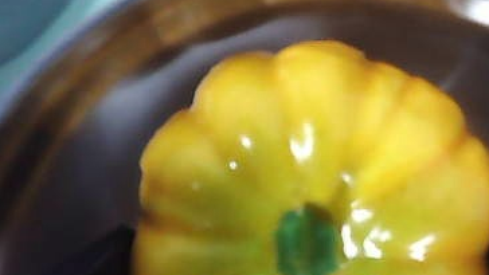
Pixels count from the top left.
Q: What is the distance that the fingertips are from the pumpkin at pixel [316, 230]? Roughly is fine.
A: About 1 in
